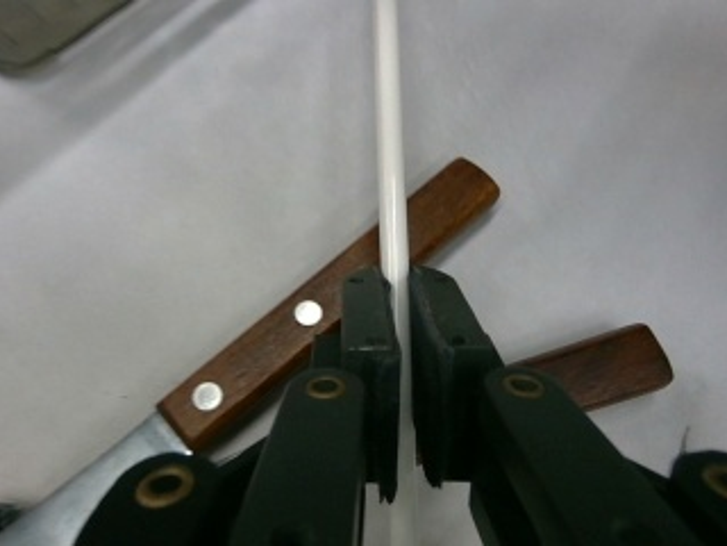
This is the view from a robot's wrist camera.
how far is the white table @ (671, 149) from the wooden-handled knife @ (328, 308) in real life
~12.4 cm.
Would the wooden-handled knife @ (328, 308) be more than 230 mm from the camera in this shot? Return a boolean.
False
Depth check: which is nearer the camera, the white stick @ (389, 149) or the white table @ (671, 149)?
The white stick.
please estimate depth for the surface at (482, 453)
~6.5 cm.
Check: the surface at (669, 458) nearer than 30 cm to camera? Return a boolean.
True
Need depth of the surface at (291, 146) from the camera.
~13.8 cm.
